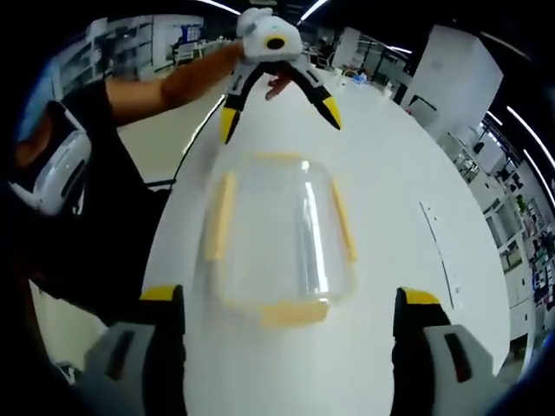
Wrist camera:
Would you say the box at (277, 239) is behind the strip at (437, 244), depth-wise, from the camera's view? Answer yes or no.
no
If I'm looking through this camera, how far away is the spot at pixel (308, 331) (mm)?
201 millimetres
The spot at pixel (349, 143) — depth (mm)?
490 millimetres
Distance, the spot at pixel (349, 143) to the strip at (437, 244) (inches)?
14.6 inches
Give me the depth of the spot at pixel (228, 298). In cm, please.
21.0 centimetres
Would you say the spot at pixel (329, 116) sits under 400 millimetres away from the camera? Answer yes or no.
yes
